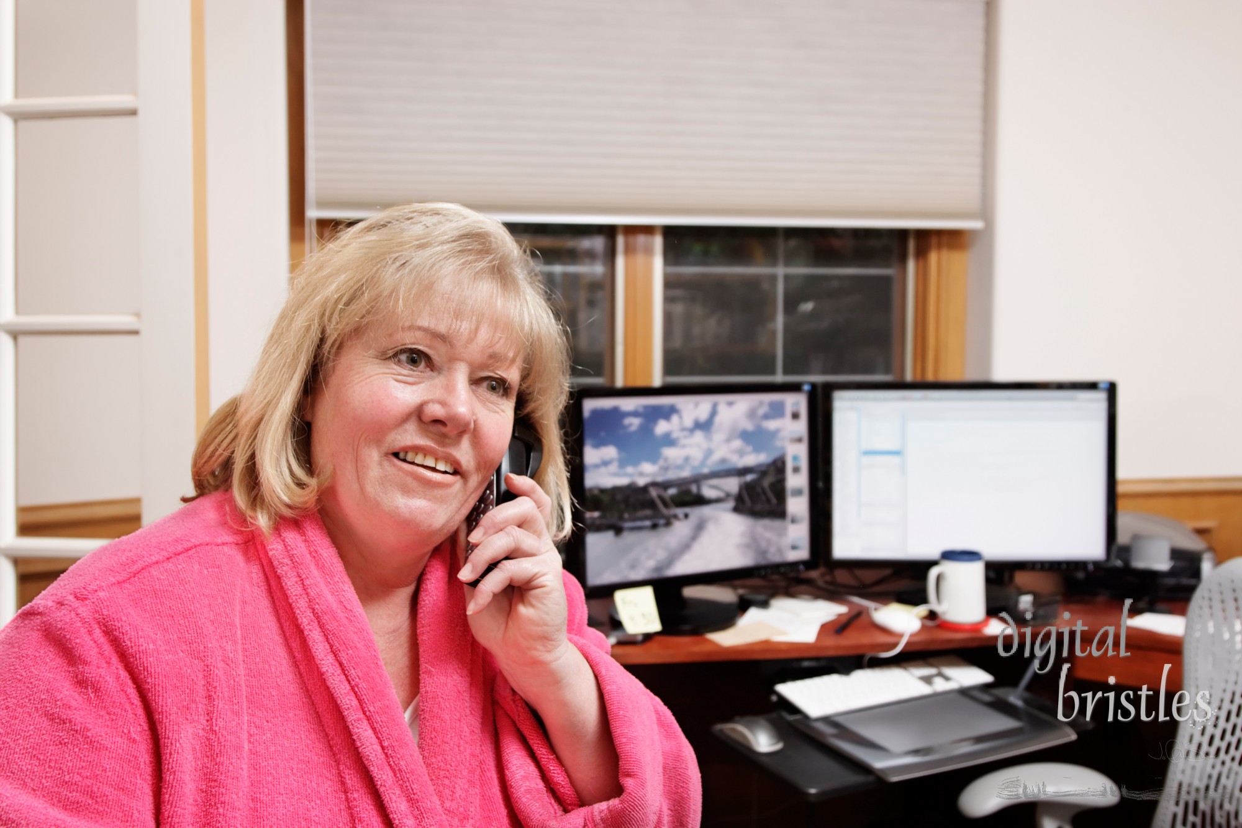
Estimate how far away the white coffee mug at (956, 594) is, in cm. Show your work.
Edge pixels: (957, 550), (957, 628)
True size: about 16.7 cm
Apparent size = 628 - 550 = 78 px
Focal length: about 850 px
Depth = focal length * true size / apparent size = 850 * 16.7 / 78 = 182.0 cm
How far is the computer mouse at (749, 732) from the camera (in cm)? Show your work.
Edge pixels: (714, 726), (783, 745)
True size: about 12.5 cm
Apparent size = sqrt((783 - 714)^2 + (745 - 726)^2) = 72 px
Depth = focal length * true size / apparent size = 850 * 12.5 / 72 = 147.6 cm
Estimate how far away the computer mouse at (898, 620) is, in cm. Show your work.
Edge pixels: (870, 613), (921, 624)
True size: about 11.0 cm
Apparent size = sqrt((921 - 870)^2 + (624 - 613)^2) = 52 px
Depth = focal length * true size / apparent size = 850 * 11.0 / 52 = 179.8 cm
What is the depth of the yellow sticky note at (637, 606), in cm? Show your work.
Edge pixels: (632, 587), (642, 633)
True size: about 9.6 cm
Apparent size = sqrt((642 - 632)^2 + (633 - 587)^2) = 47 px
Depth = focal length * true size / apparent size = 850 * 9.6 / 47 = 173.6 cm
